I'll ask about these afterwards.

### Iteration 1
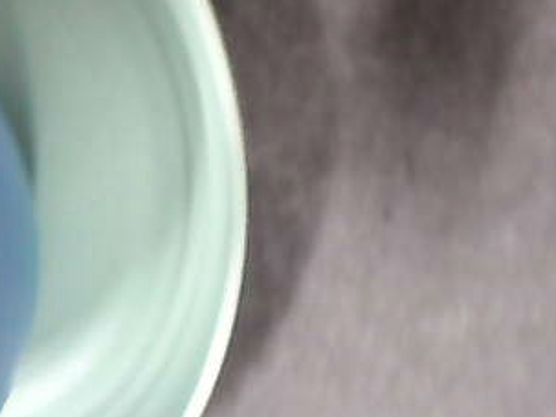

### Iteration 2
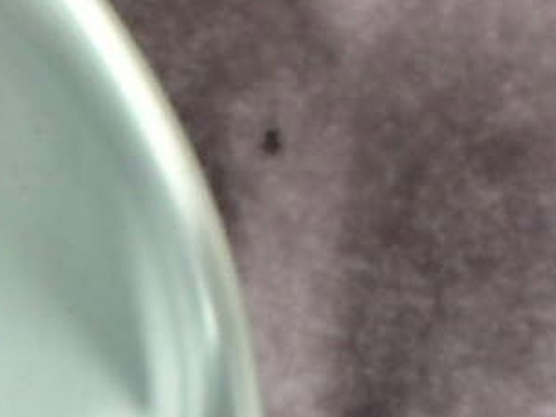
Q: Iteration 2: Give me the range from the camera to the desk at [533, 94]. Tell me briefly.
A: Roughly 10.7 cm.
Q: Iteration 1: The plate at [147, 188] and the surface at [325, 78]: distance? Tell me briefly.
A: Somewhere around 4.8 cm.
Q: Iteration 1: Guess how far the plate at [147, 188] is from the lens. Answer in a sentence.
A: That's 19.1 cm.
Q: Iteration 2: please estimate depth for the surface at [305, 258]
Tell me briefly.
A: Looks like 12.0 cm.
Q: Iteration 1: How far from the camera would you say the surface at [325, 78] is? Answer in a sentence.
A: I'd estimate 17.7 cm.
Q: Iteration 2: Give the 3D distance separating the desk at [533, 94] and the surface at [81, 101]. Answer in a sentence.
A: That's roughly 6.4 cm.
